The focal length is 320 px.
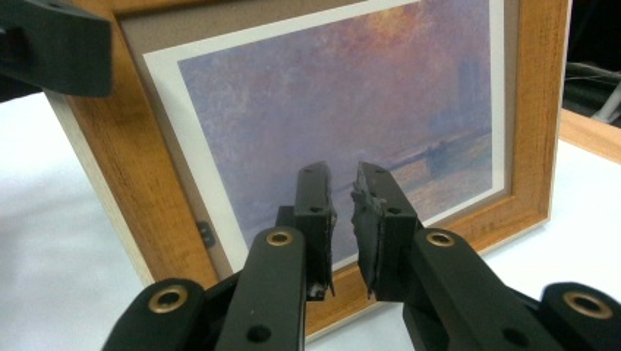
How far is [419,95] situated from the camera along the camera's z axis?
0.167 m

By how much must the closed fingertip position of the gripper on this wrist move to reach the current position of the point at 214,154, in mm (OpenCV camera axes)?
(-50, -15, 24)

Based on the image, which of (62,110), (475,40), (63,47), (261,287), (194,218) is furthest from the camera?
(475,40)

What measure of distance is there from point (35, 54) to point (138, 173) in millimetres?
52

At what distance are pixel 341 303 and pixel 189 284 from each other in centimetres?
14.1

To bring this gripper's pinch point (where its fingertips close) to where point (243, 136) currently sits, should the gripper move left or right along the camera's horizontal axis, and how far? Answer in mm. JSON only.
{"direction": "left", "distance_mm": 38}

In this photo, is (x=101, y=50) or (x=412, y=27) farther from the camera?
(x=412, y=27)

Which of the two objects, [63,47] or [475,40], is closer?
[63,47]

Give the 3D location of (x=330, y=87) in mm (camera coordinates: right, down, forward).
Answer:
(9, -41, 147)

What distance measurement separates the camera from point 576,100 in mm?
1429

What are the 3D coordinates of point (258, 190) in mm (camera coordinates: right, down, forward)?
(-24, 7, 149)

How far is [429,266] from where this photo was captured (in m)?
0.064

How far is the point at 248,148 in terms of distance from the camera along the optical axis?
14.1 centimetres

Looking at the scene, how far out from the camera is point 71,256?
0.752ft

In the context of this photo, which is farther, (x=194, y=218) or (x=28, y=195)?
(x=28, y=195)

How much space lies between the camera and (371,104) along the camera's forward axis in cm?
15.8

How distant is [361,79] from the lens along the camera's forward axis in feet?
0.497

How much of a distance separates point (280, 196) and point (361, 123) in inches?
2.12

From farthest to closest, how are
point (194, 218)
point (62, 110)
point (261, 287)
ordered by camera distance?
point (194, 218) → point (62, 110) → point (261, 287)

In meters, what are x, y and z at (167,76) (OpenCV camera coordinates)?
(-0.054, -0.037, 0.120)

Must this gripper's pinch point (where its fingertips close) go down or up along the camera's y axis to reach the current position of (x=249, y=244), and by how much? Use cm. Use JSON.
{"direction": "down", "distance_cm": 2.7}

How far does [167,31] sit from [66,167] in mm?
265

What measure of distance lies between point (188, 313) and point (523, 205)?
23.8cm

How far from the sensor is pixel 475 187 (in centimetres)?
20.3

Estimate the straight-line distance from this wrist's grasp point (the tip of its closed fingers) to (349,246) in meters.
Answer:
0.077

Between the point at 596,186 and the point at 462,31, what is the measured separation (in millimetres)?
201

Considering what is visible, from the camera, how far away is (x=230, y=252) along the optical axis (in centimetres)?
14.7
